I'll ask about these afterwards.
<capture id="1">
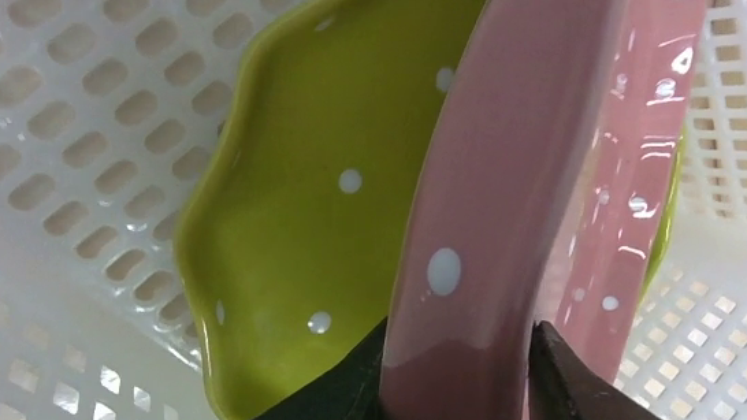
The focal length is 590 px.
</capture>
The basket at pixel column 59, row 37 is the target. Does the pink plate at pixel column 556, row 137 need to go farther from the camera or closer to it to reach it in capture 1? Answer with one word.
farther

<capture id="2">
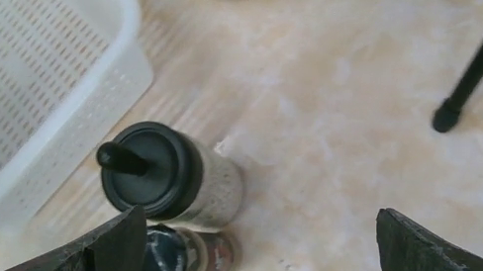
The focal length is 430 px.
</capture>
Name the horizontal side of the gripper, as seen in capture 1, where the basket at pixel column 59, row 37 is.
left

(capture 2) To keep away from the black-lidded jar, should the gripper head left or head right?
right

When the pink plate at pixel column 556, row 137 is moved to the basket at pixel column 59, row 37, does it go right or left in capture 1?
left

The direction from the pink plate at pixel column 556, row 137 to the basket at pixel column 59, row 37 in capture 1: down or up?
up

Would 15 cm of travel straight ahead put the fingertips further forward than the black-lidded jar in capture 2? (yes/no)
yes

